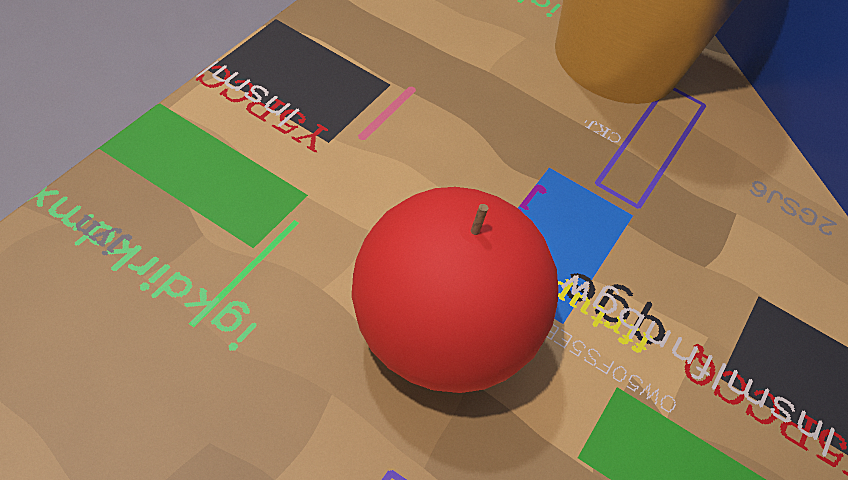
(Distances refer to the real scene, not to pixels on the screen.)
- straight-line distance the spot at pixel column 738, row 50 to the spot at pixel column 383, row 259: 23.2 centimeters.
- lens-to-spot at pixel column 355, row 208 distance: 30.7 centimeters.
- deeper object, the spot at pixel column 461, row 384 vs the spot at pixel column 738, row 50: The spot at pixel column 738, row 50.
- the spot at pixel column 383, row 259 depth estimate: 23.9 centimeters.
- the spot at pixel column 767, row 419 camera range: 28.4 centimeters.
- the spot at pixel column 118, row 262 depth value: 27.7 centimeters.
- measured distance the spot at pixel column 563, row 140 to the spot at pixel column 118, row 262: 17.1 centimeters.
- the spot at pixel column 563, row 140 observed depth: 34.6 centimeters.
